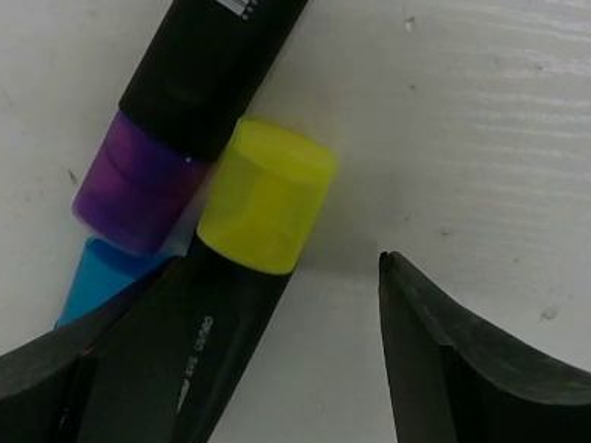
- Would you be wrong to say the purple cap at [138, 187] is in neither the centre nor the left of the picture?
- yes
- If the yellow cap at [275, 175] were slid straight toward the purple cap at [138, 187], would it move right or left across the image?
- left
